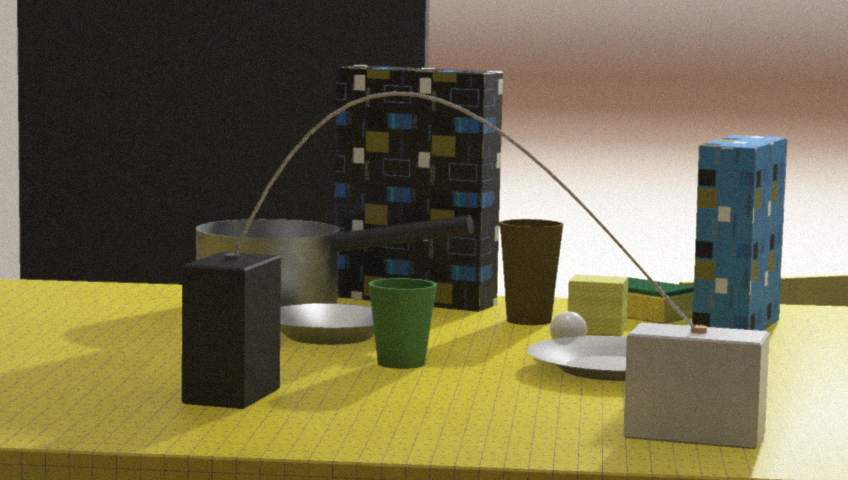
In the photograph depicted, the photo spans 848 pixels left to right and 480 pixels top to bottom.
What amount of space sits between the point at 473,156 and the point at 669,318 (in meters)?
0.297

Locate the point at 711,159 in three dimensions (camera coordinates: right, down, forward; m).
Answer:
(0.316, -0.089, 2.157)

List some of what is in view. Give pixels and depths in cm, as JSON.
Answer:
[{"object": "ball", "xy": [568, 326], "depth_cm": 209.2}, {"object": "box", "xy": [420, 178], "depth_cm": 233.8}]

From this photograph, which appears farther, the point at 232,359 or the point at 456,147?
the point at 456,147

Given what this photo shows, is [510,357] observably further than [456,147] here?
No

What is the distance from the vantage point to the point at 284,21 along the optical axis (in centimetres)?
400.1

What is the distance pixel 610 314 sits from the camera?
218.4 centimetres

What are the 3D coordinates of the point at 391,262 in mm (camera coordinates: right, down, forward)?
(-39, 27, 2368)

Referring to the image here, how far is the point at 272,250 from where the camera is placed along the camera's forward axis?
2.233 metres

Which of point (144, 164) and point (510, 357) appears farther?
point (144, 164)

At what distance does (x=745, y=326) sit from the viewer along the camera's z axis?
85.22 inches

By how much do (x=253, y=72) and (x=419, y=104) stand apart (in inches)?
68.46

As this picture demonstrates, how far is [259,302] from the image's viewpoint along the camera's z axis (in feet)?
5.966

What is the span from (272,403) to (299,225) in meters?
0.589

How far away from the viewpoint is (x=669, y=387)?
5.567 ft

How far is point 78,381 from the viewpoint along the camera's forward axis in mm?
1904

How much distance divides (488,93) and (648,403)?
685mm

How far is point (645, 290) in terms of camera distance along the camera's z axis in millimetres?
2280
